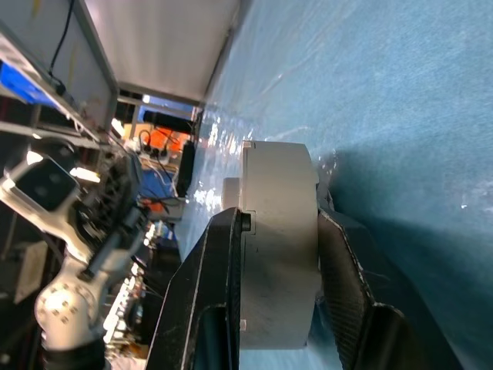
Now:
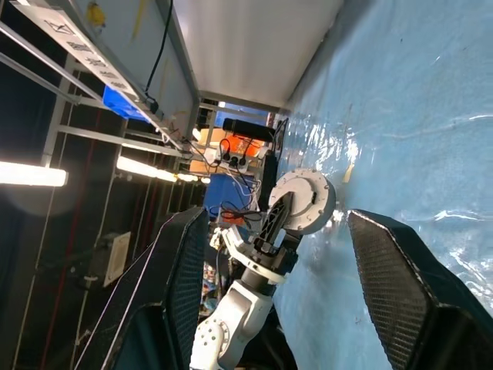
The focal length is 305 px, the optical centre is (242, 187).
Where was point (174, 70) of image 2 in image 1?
[85, 56]
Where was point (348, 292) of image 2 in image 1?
hidden
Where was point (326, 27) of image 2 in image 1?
[230, 23]
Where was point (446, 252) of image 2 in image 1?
hidden
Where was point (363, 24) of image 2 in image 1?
[248, 17]
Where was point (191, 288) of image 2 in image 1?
on the gripper
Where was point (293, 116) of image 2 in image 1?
[206, 106]
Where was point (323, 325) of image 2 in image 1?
hidden
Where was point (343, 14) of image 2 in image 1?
[239, 11]
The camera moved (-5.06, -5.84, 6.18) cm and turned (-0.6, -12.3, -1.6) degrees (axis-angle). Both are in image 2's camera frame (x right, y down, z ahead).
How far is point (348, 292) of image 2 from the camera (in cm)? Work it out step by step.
Same point in image 1: hidden, so can't triangulate
Estimated depth ≈ 33.0 cm
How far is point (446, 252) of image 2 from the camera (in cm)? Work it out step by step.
Same point in image 1: hidden, so can't triangulate
Estimated depth ≈ 19.0 cm
